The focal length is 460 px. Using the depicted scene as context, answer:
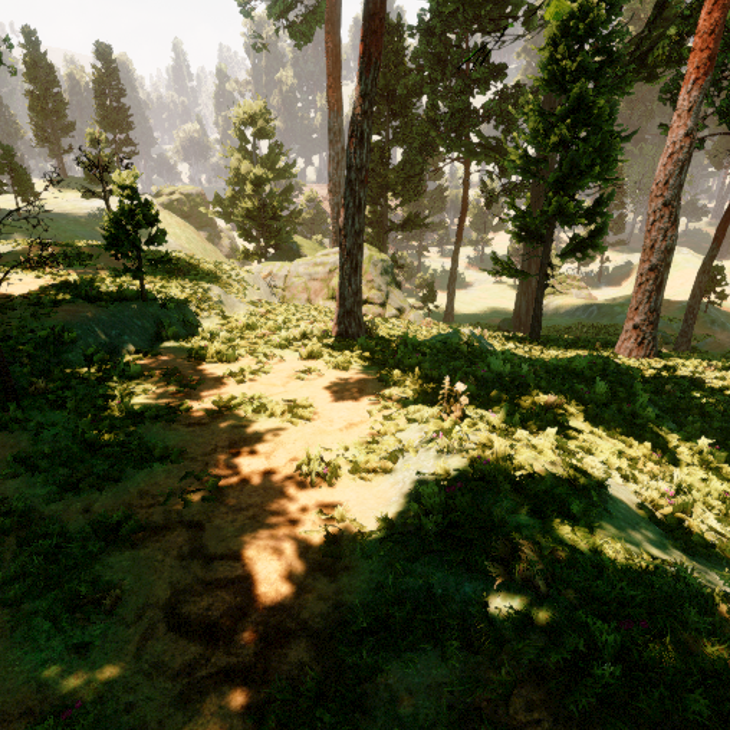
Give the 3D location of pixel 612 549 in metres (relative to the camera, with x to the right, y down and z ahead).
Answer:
(2.18, 1.61, 4.36)

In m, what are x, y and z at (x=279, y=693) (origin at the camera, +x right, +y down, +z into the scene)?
(-0.68, 2.54, 3.77)

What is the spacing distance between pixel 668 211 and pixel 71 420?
1798 cm

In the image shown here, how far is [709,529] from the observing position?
628cm

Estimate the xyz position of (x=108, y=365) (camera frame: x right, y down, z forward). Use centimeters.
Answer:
(-604, -1, 1048)

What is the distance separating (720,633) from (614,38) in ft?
64.1

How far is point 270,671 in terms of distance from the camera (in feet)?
13.2

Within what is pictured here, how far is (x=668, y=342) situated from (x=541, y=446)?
28.2 m

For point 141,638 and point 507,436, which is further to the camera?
point 507,436

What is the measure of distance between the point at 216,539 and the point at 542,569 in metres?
3.47

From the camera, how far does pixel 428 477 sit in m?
5.89

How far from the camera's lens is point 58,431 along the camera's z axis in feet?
24.1

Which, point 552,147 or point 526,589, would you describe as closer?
point 526,589

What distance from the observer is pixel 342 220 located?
12984mm

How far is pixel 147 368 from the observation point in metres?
10.5

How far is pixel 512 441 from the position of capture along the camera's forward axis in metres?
5.96

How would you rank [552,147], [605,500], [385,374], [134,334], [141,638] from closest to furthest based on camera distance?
1. [141,638]
2. [605,500]
3. [385,374]
4. [134,334]
5. [552,147]

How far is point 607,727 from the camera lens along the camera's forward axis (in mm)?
3180

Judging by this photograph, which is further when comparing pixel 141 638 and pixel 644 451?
pixel 644 451

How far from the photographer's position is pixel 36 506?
564 cm

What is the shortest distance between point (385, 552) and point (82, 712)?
2863 millimetres

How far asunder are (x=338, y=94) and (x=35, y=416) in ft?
104

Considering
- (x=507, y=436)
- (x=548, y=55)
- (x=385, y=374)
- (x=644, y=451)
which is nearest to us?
(x=507, y=436)
